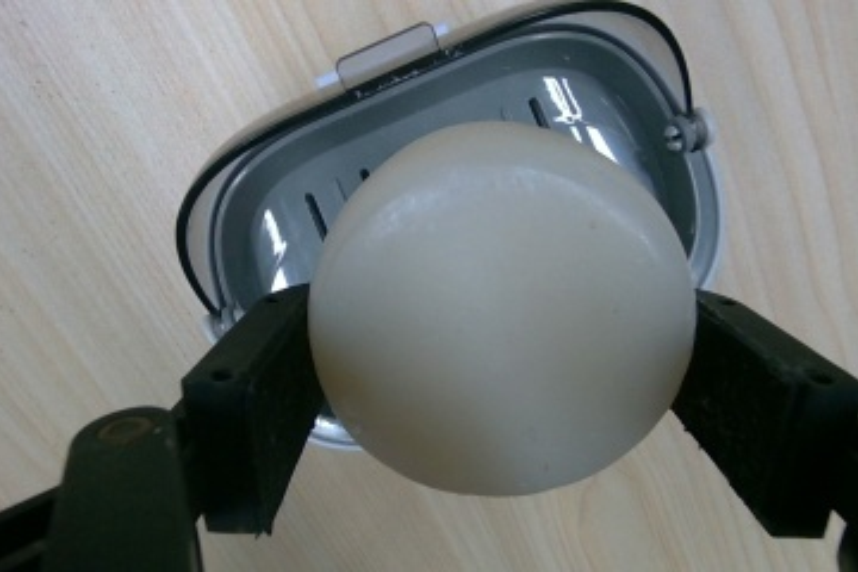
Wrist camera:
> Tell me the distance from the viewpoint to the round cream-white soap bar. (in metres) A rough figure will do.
0.08
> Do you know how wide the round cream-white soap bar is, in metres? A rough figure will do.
0.06
